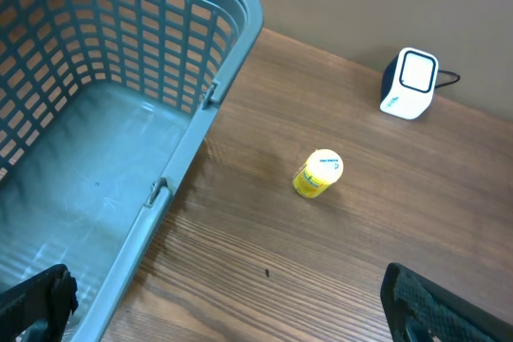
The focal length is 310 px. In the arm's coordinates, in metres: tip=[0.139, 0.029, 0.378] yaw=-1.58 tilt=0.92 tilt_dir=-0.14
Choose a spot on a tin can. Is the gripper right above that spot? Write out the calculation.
Tin can: pixel (321, 170)
Going straight down, the gripper lands at: (183, 311)
Offset right in the picture ≈ 0.198 m
Offset up in the picture ≈ 0.202 m
Picture right, in the arm's axes = (cos(yaw), sin(yaw)) = (cos(-1.58), sin(-1.58)) = (-0.009, -1.000)
Picture up, in the arm's axes = (-sin(yaw), cos(yaw)) = (1.000, -0.009)
Move = offset right × picture right + offset up × picture up = 0.198 × (-0.009, -1.000) + 0.202 × (1.000, -0.009) = (0.200, -0.200) m
New position = tip + move = (0.139, 0.029) + (0.200, -0.200) = (0.339, -0.171) m
Distance to move = √(0.200² + (-0.200)²) = 0.283 m
Lined up (within 0.02 m)? 0.283 ≥ 0.02, so no
